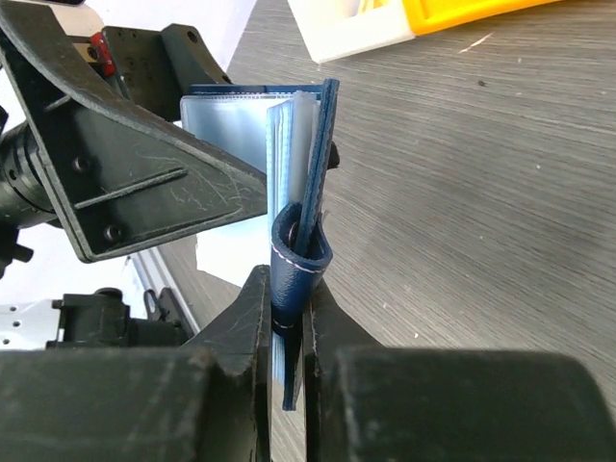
Which is nearer to us in this shot, the surface at 140,102 or the surface at 176,176?
Answer:
The surface at 176,176
Which one is farther, camera-wise: the surface at 566,275 or the surface at 401,119?
Answer:
The surface at 401,119
Is the surface at 572,321 nearer the camera than the surface at 455,210, or is it the reverse?
Answer:
The surface at 572,321
Give an estimate of the distance between the surface at 566,275 and the surface at 42,203.
Answer:
Approx. 28.6 cm
